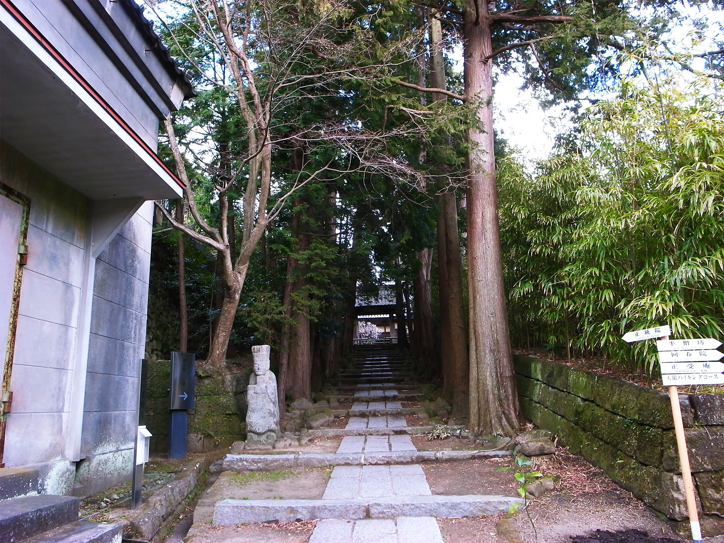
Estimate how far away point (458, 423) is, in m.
7.90
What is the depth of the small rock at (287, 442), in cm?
663.3
